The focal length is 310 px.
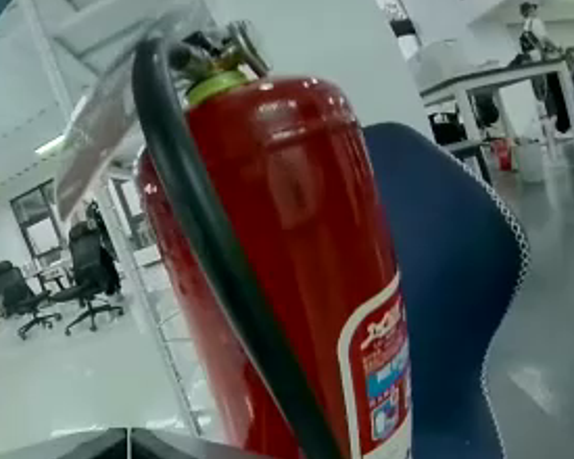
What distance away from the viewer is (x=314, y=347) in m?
0.126

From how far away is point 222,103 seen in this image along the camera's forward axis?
11.9 centimetres

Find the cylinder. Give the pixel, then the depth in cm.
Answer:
(278, 259), 12.1 cm

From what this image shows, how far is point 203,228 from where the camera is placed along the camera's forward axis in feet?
0.271

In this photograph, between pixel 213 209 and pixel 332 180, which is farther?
pixel 332 180

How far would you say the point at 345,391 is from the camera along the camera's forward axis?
0.131 metres

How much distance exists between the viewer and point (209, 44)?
154mm

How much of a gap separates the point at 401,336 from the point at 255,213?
0.090 meters

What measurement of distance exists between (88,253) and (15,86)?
85.34 inches

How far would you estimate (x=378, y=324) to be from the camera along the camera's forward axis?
0.138 metres

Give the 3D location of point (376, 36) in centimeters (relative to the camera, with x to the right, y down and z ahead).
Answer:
(17.2, -32.1, 55.1)

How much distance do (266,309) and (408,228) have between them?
1.264 ft

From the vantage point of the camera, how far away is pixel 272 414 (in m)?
0.126

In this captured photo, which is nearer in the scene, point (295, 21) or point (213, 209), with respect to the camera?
point (213, 209)

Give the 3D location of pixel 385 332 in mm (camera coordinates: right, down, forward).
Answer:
(43, 42, 140)

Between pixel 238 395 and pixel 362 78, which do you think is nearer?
pixel 238 395

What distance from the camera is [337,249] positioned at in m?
0.128
